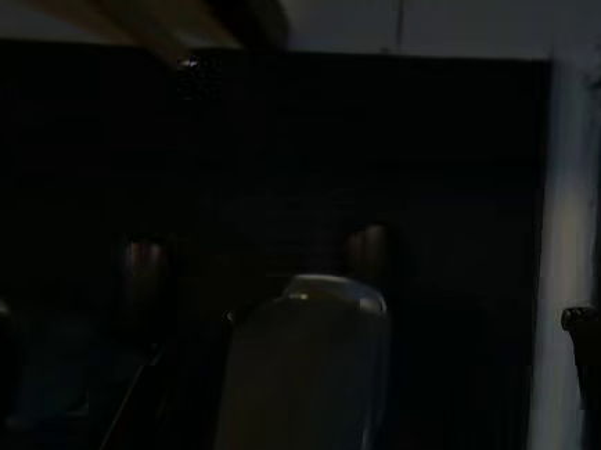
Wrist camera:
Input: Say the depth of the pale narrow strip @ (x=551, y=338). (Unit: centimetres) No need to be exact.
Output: about 61 centimetres
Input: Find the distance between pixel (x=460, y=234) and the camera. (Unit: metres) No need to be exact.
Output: about 0.61 metres
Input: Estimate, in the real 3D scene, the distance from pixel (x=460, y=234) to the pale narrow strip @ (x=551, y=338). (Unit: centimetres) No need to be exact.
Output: about 16 centimetres
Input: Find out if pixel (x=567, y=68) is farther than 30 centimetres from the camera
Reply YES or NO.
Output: YES
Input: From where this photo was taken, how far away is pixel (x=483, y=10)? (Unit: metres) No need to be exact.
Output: about 0.61 metres
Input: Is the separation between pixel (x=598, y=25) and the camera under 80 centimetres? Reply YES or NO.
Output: YES
